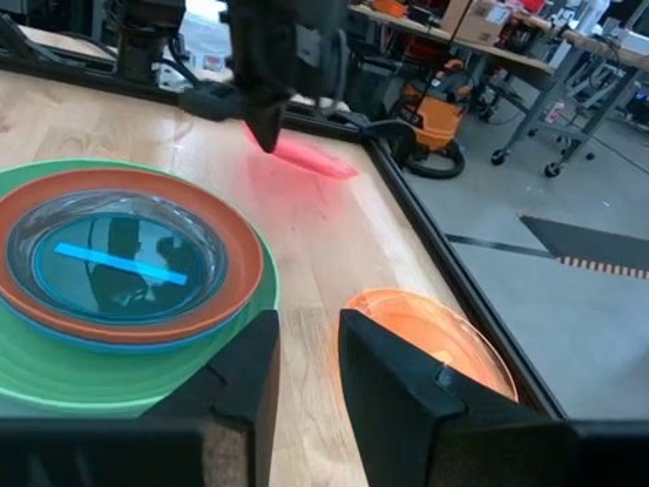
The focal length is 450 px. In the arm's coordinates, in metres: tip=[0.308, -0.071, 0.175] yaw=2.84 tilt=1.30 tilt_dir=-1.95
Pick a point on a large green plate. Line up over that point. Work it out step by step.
Large green plate: pixel (76, 380)
Spot straight below the gripper: below the image
Error right in the image: about -0.082 m
Error up in the image: about 0.090 m
Image right, in the arm's axes = (cos(yaw), sin(yaw)) = (cos(2.84), sin(2.84)) = (-0.955, 0.297)
Image up, in the arm's axes = (-sin(yaw), cos(yaw)) = (-0.297, -0.955)
Move = error right * image right + error up * image up = -0.082 * (-0.955, 0.297) + 0.090 * (-0.297, -0.955) = (0.052, -0.110) m
New position = tip + move = (0.308, -0.071) + (0.052, -0.110) = (0.360, -0.181) m
Length of the move = sqrt(0.052^2 + (-0.110)^2) = 0.122 m
Lined up before moving (within 0.02 m)? 0.122 >= 0.02, so no
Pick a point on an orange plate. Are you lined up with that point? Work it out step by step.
Orange plate: pixel (140, 180)
Spot straight below the gripper: below the image
Error right in the image: about -0.088 m
Error up in the image: about 0.271 m
Image right, in the arm's axes = (cos(yaw), sin(yaw)) = (cos(2.84), sin(2.84)) = (-0.955, 0.297)
Image up, in the arm's axes = (-sin(yaw), cos(yaw)) = (-0.297, -0.955)
Move = error right * image right + error up * image up = -0.088 * (-0.955, 0.297) + 0.271 * (-0.297, -0.955) = (0.004, -0.285) m
New position = tip + move = (0.308, -0.071) + (0.004, -0.285) = (0.312, -0.356) m
Length of the move = sqrt(0.004^2 + (-0.285)^2) = 0.285 m
Lined up (within 0.02 m)? 0.285 >= 0.02, so no
